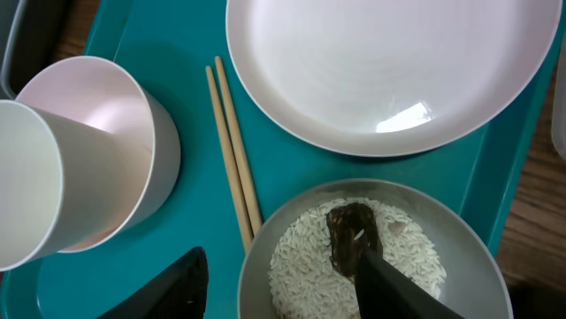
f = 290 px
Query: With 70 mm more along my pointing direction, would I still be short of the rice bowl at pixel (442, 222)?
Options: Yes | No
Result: No
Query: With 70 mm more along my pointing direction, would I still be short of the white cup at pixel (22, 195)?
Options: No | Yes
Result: No
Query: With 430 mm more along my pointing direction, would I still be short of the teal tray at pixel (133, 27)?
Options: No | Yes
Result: No
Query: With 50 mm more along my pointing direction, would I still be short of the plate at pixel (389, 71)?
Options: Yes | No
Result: Yes
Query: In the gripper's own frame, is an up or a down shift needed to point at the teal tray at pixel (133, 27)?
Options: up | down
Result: up
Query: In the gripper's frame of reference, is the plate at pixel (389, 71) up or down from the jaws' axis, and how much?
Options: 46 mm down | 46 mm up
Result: 46 mm up
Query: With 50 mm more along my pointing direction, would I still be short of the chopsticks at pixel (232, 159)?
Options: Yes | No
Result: Yes
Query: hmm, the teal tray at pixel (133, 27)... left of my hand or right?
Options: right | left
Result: left
